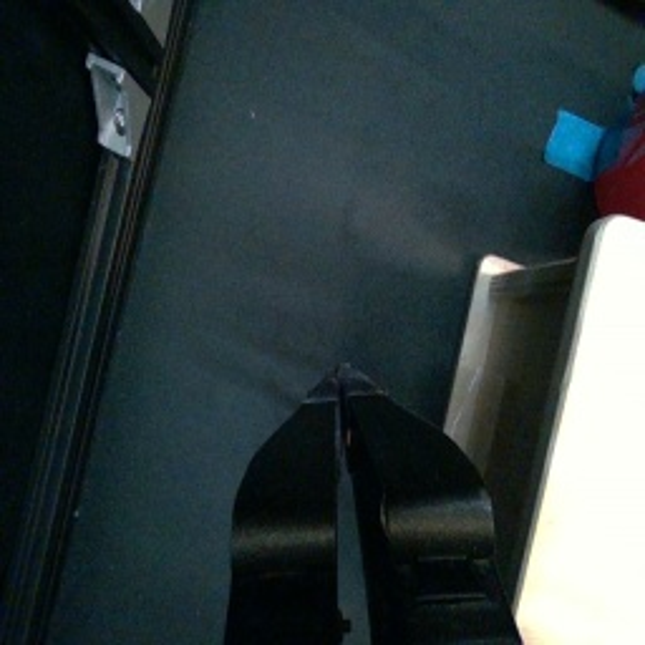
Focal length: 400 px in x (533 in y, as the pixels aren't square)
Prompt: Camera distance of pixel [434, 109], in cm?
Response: 24.3 cm.

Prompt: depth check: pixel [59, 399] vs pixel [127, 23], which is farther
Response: Pixel [59, 399].

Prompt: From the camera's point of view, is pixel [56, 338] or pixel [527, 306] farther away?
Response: Pixel [56, 338].

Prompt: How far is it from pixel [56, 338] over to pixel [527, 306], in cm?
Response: 26.0 cm.

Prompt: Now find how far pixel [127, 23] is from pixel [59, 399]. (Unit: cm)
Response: 16.1 cm.

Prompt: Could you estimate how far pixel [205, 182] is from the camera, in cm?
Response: 24.6 cm.

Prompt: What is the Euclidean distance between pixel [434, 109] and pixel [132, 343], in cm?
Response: 22.0 cm.

